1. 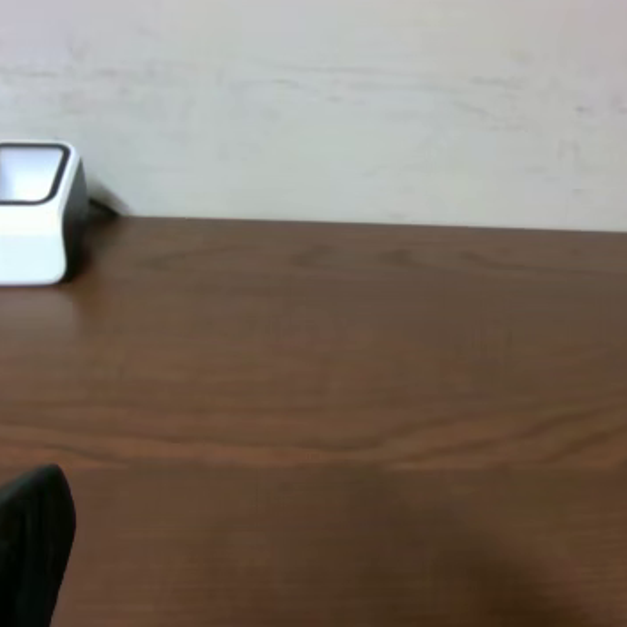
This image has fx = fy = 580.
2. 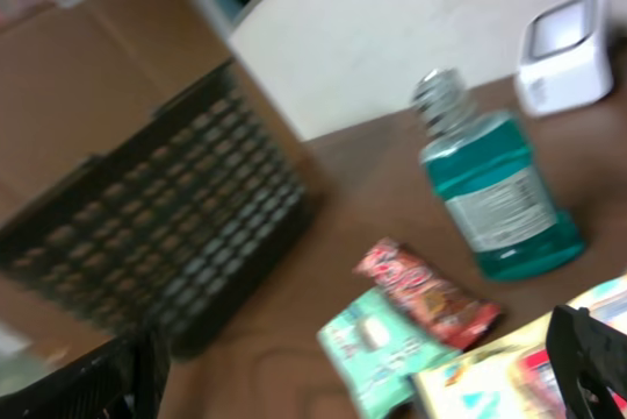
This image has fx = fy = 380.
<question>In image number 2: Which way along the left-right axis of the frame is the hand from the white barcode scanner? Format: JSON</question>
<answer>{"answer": "left"}</answer>
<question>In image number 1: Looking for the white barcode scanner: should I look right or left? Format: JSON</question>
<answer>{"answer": "left"}</answer>
